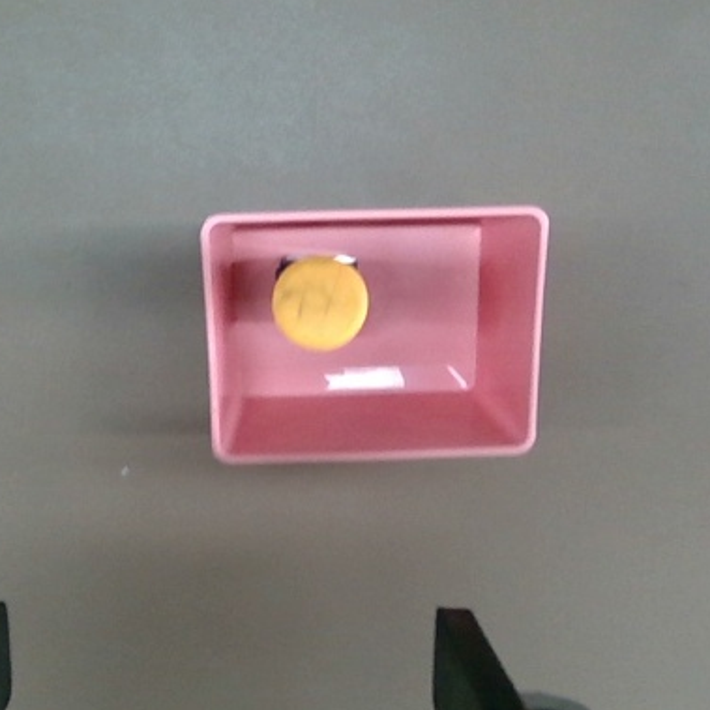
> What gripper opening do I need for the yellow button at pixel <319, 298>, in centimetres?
3.9cm
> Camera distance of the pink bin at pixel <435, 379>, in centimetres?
38.8cm
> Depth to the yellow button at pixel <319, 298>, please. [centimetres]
29.5cm
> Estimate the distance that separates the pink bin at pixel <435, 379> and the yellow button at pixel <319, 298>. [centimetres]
12.0cm
